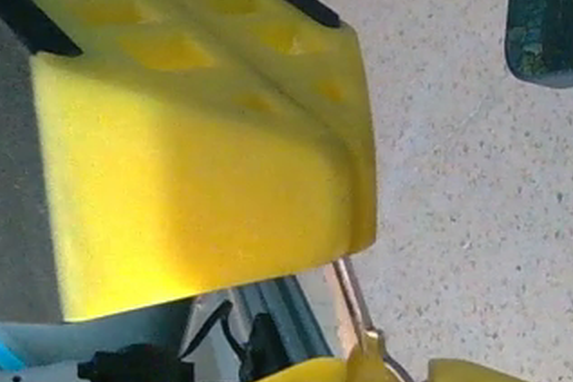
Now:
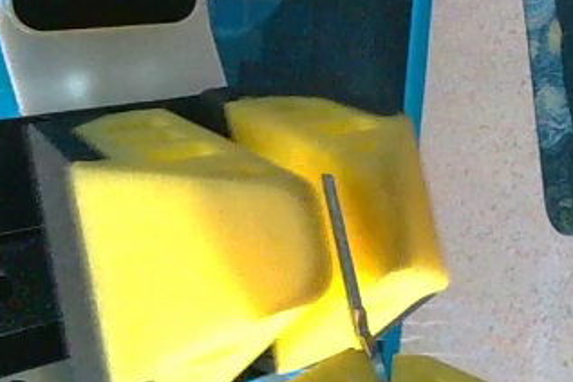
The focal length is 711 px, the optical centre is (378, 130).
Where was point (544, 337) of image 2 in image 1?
[432, 169]
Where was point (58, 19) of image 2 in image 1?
moved
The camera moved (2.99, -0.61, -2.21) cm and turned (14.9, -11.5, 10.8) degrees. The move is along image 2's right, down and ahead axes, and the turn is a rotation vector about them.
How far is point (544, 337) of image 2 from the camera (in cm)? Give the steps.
In image 1: (432, 169)
Lens distortion: small
Without the rotation = (432, 169) rotated by (-14.9, 11.5, -10.8) degrees = (612, 340)
Shift in x = 612 − 544 = 68 px
Pixels from centre = 612 − 378 = 234 px
Depth = (focal length × move right − pixels from centre × move ahead) ÷ shift = (711 × 2.99 − 234 × (-2.21)) ÷ 68 = (2125.89 − (-517.14)) ÷ 68 = 2643.03 ÷ 68 = 38.9 cm
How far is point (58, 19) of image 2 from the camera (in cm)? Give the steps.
In image 1: it moved, so can't triangulate
Depth by eye ≈ 16.2 cm
